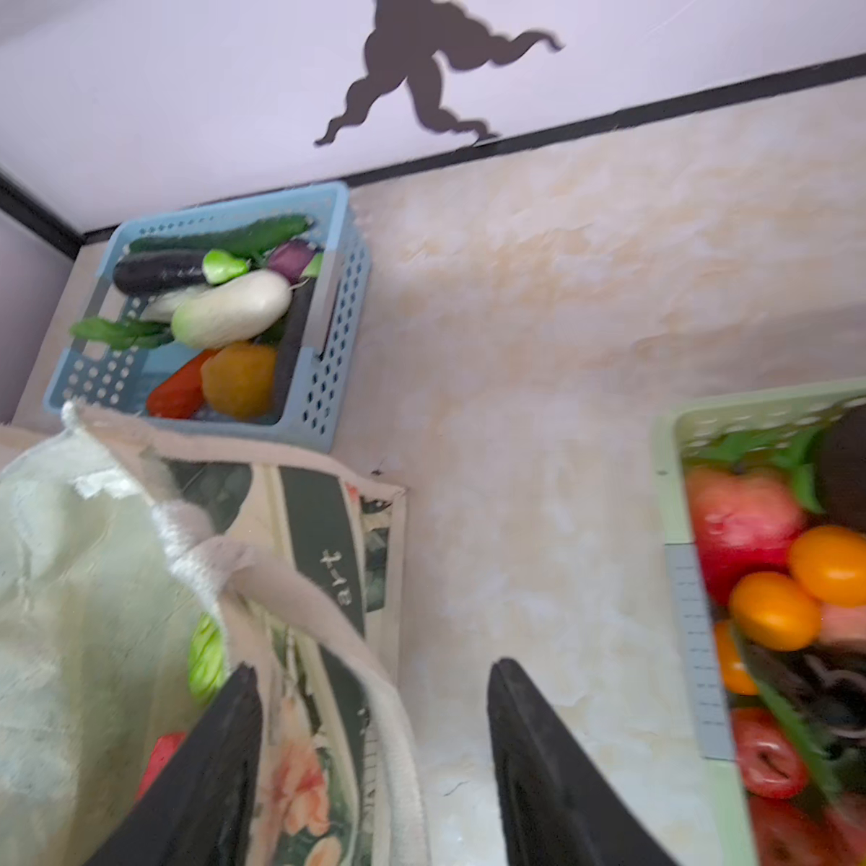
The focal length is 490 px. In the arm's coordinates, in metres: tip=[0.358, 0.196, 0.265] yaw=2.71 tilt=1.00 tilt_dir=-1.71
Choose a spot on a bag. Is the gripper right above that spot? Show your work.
Bag: at (38, 600)
Going straight down, the gripper lands at: (538, 675)
Gap right in the image ≈ -0.236 m
Gap up in the image ≈ 0.038 m
Image right, in the arm's axes = (cos(yaw), sin(yaw)) = (cos(2.71), sin(2.71)) = (-0.908, 0.418)
Image up, in the arm's axes = (-sin(yaw), cos(yaw)) = (-0.418, -0.908)
Move = gap right · image right + gap up · image up = -0.236 · (-0.908, 0.418) + 0.038 · (-0.418, -0.908) = (0.198, -0.133) m
Target = tip + move = (0.358, 0.196) + (0.198, -0.133) = (0.556, 0.063) m
Distance to move = √(0.198² + (-0.133)²) = 0.239 m
Lined up (within 0.02 m)? 0.239 ≥ 0.02, so no
